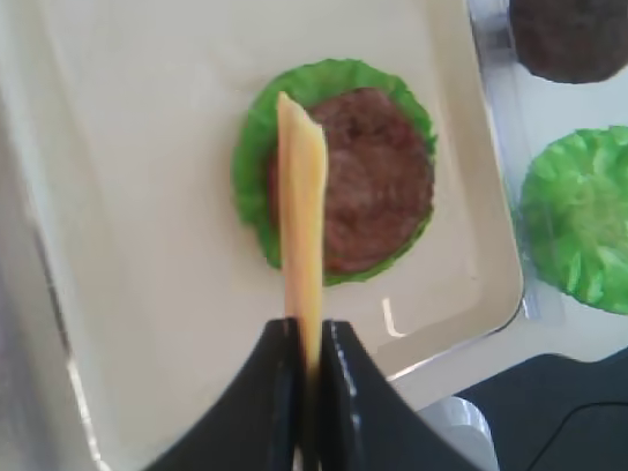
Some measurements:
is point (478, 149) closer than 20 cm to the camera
no
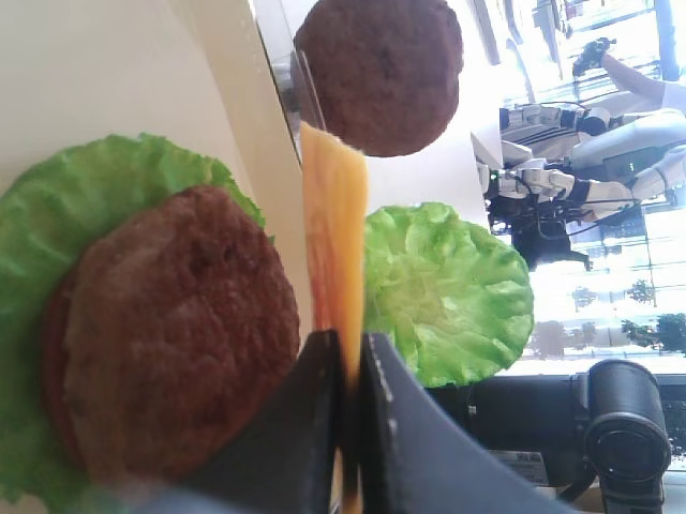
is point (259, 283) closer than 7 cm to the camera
no
